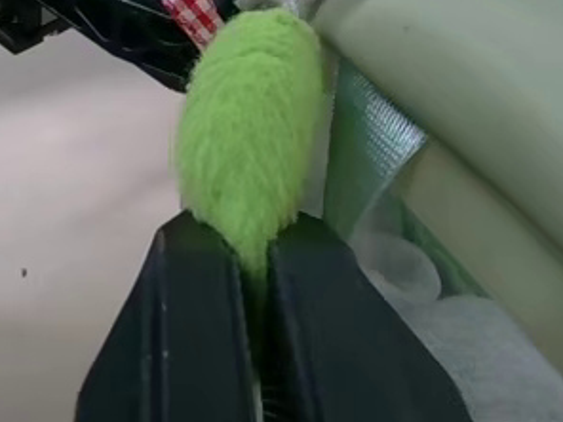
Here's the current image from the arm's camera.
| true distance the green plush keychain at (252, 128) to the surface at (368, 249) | 3.9 cm |
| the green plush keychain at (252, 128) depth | 8.9 cm |
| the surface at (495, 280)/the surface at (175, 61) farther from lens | the surface at (175, 61) |
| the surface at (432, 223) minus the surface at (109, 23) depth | -4.1 cm |
